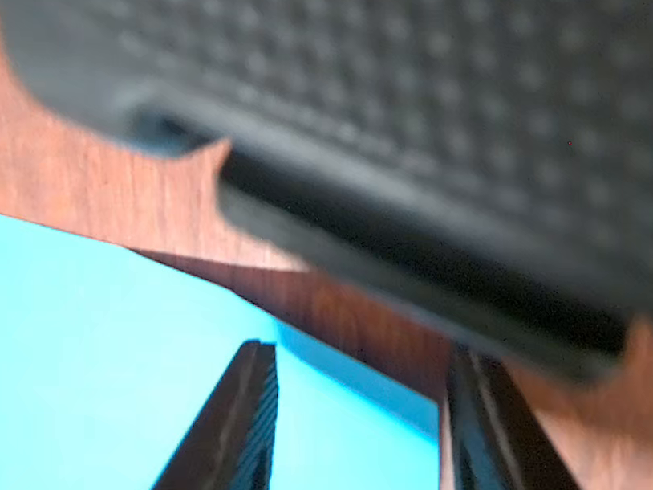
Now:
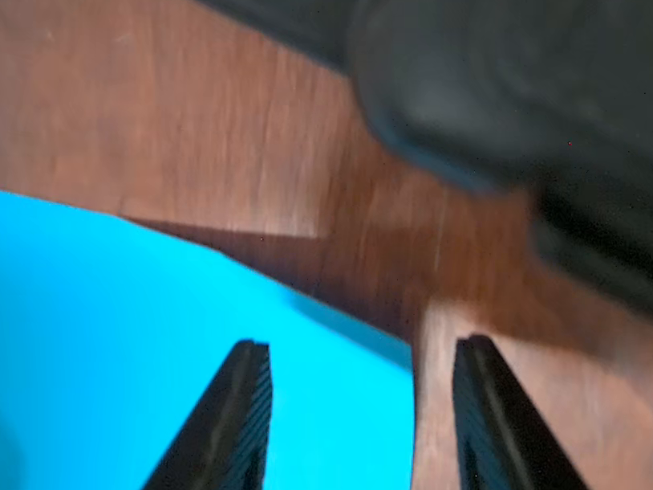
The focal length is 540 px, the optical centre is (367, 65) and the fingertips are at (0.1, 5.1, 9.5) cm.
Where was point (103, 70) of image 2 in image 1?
[11, 108]
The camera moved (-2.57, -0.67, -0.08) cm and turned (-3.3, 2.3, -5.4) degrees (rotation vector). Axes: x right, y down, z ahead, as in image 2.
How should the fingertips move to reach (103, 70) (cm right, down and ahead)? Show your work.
Same point in image 1: (11, 108)
Lens distortion: small
Corrected for the turn = (11, 108) rotated by (3.3, -2.3, 5.4) degrees = (-22, 42)
Disparity in x = -22 - 103 = -125 px
Pixels from centre = -22 - 367 = -389 px
Depth = (focal length * move right - pixels from centre * move ahead) / disparity = (540 * (-2.57) - (-389) * (-0.08)) / (-125) = (-1387.8 - 31.12) / (-125) = -1418.92 / (-125) = 11.4 cm
Right of the camera = (x - centre x) * depth / focal length = (103 - 367) * 11.4 / 540 = -5.6 cm
Down from the camera = (y - centre y) * depth / focal length = (70 - 65) * 11.4 / 540 = 0.1 cm
From the fingertips = (right, down, depth) - fingertips = (-5.6, 0.1, 11.4) - (0.1, 5.1, 9.5) = (-5.7, -5.0, 1.9) cm
Between the fingers? no
